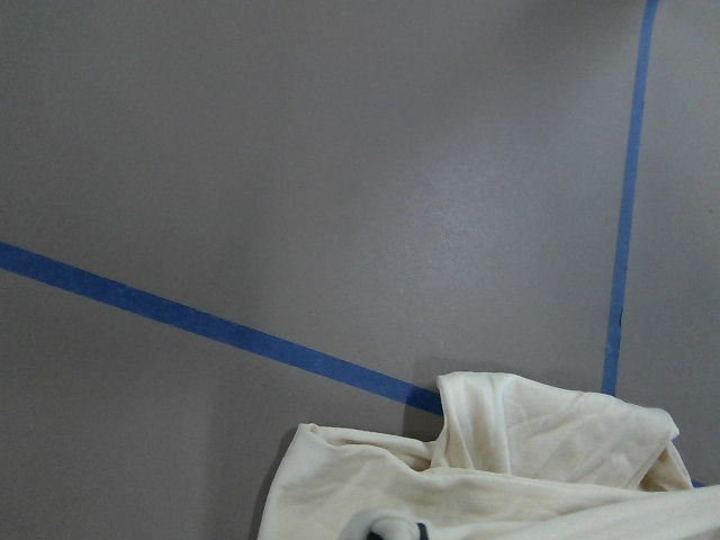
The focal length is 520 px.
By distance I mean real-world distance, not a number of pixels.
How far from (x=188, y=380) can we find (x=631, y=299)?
0.844 ft

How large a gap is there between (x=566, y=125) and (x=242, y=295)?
0.231m

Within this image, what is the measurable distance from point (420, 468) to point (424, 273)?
0.311ft

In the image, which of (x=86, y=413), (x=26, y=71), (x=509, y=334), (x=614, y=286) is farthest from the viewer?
(x=614, y=286)

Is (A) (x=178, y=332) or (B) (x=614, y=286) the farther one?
(B) (x=614, y=286)

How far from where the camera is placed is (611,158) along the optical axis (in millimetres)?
338

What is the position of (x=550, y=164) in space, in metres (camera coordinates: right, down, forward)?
(0.116, -0.066, 0.319)

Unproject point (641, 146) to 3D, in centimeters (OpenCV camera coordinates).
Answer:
(18.9, -8.5, 35.1)

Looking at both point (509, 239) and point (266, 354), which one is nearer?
point (266, 354)

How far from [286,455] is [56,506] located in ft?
0.286

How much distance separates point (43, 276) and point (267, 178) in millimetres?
104

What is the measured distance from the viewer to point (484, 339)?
274 mm

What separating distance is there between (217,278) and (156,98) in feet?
0.294

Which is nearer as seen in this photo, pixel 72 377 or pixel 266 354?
pixel 72 377

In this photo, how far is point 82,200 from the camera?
0.222 m

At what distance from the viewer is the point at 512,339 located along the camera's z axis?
0.280m

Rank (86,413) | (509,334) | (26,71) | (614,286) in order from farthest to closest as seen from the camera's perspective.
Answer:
(614,286) → (509,334) → (26,71) → (86,413)

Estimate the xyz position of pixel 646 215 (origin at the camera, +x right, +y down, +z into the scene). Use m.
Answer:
(0.184, -0.037, 0.337)

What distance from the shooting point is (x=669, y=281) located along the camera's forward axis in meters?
0.332

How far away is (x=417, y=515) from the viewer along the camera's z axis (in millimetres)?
230

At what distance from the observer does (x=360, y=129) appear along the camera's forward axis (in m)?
0.278

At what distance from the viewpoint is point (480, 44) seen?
32.1cm

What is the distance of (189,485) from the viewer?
0.211m
